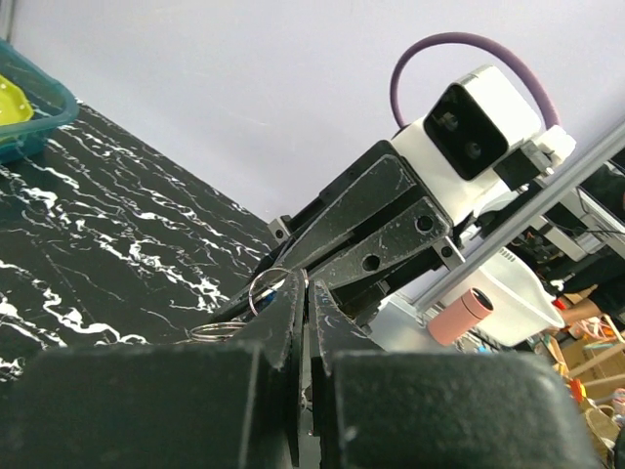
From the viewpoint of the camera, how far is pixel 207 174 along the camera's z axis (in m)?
0.78

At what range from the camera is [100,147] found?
0.65 m

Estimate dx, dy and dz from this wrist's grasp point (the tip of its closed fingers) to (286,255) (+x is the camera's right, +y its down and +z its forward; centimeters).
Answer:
(-1.1, -1.1, 3.5)

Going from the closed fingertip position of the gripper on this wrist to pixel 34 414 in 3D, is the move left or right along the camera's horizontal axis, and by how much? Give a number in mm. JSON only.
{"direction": "left", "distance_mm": 21}

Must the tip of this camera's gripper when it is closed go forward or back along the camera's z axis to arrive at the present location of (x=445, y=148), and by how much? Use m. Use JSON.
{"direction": "forward", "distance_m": 0.053}

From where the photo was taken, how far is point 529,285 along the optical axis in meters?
1.05

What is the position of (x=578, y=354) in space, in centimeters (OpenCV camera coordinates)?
(219.3, 96.2, 311.9)

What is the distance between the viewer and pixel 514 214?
74.2 centimetres

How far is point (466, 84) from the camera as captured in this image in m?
0.17

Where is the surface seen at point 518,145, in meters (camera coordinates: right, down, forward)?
(0.093, -0.043, 0.173)

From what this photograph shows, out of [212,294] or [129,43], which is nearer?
[212,294]

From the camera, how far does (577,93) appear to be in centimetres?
63.1

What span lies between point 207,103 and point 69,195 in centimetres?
30.8

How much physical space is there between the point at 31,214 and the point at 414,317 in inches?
28.53

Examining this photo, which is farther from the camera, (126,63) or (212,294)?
(126,63)

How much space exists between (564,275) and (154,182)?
1288mm

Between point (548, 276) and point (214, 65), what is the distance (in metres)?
1.23

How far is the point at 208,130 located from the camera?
2.462 ft

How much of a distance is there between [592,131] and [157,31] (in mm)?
787

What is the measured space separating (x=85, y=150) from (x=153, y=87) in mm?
190

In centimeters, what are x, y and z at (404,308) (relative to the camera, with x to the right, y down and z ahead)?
(20.4, 15.8, 85.6)

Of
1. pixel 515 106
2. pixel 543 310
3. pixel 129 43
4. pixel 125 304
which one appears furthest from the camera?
pixel 543 310

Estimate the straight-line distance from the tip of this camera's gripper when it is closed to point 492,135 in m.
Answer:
0.11

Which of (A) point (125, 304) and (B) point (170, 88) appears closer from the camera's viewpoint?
(A) point (125, 304)

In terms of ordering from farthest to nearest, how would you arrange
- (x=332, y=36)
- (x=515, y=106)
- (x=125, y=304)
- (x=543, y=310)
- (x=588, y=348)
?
(x=588, y=348) > (x=543, y=310) > (x=332, y=36) > (x=125, y=304) > (x=515, y=106)

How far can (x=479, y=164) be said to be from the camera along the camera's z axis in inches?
7.45

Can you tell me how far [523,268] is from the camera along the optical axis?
107.7 cm
